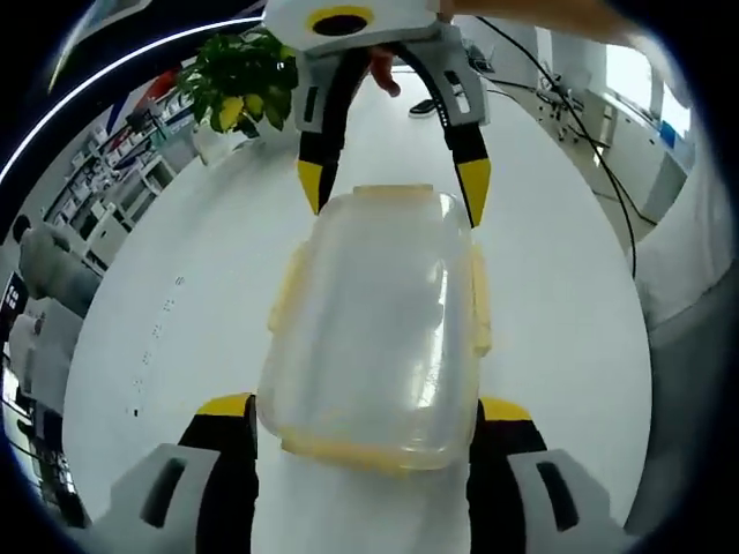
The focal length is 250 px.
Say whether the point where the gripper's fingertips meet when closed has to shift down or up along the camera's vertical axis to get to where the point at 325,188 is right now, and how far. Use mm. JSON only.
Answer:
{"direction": "up", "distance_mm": 122}

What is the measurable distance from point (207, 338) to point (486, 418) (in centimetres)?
26.3

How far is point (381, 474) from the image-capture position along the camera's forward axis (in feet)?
0.434

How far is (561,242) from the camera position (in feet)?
0.648

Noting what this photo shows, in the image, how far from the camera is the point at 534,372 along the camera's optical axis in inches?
5.75

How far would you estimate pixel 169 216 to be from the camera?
44.7 cm

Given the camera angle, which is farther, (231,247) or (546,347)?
(231,247)

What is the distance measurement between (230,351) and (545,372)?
28.0 centimetres

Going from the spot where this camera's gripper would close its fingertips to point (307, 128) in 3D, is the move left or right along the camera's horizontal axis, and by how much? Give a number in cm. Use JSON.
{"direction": "left", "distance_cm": 3.6}

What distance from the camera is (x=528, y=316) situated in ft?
0.559

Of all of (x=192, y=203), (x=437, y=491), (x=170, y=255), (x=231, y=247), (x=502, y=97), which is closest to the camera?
(x=437, y=491)

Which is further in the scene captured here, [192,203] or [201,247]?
[192,203]

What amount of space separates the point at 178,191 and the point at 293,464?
77.3cm

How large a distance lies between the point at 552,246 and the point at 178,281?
48.6cm

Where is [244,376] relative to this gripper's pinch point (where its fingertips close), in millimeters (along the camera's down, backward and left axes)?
(31, -68, 107)

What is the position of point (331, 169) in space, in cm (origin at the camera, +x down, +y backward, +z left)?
(-8.3, -15.8, 2.3)

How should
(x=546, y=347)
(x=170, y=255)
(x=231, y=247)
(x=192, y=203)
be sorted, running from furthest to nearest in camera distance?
(x=192, y=203), (x=170, y=255), (x=231, y=247), (x=546, y=347)

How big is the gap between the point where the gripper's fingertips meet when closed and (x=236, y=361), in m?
0.144

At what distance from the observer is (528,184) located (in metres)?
0.253

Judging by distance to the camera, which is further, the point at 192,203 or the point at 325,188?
the point at 192,203

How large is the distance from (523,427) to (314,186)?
0.187m

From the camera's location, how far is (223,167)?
0.499 meters

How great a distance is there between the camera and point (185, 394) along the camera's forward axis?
0.190m

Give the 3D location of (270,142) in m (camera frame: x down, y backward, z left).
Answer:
(-0.334, -0.467, 0.219)

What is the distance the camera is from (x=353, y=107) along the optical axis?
537 mm

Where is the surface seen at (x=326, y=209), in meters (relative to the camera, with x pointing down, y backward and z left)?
(-0.058, -0.177, 0.029)

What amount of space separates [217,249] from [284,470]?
0.291 m
